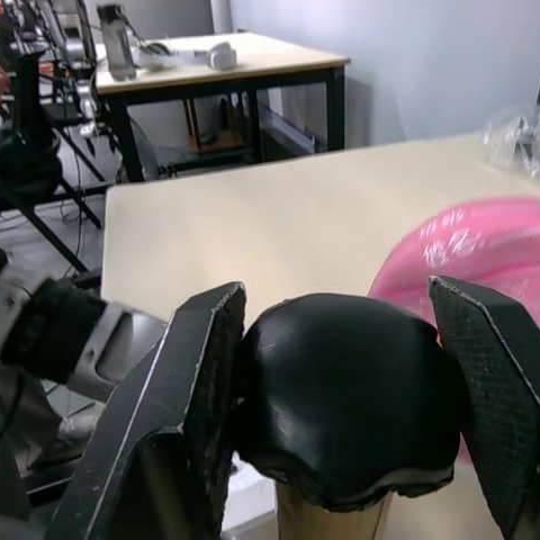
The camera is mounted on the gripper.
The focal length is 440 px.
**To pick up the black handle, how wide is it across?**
4.1 centimetres

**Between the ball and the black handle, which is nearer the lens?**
the black handle

